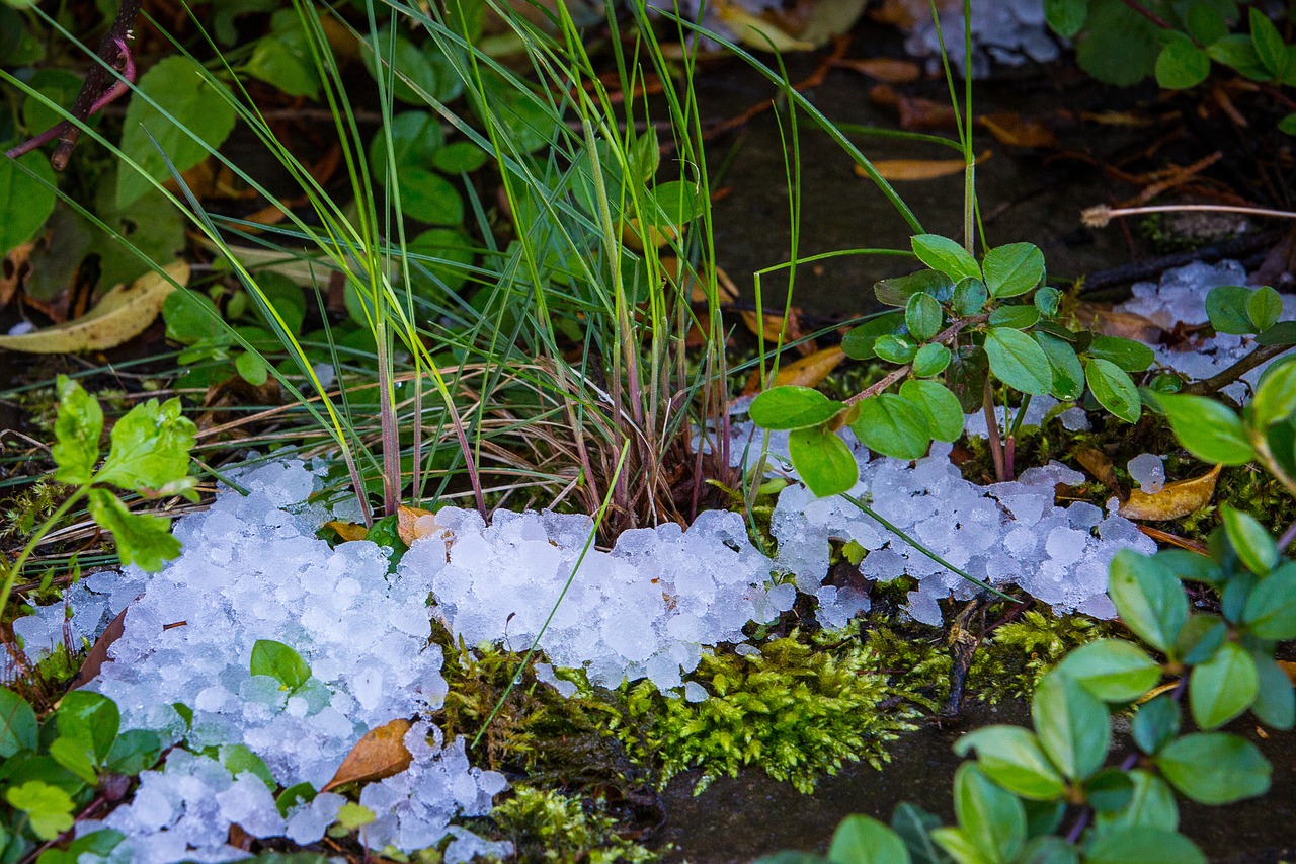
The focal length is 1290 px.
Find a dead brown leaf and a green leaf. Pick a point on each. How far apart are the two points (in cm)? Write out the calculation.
Dead brown leaf: pixel (1171, 498), depth ≈ 35.6 cm
Green leaf: pixel (163, 133), depth ≈ 42.9 cm
Difference across the image ≈ 32.7 cm
Depth difference = 42.9 - 35.6 = 7.3 cm
Straight-line distance = sqrt(difference across the image^2 + depth difference^2) = sqrt(32.7^2 + 7.3^2) = 33.5 cm
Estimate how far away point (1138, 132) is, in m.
0.535
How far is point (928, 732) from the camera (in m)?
0.314
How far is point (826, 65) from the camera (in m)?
0.586
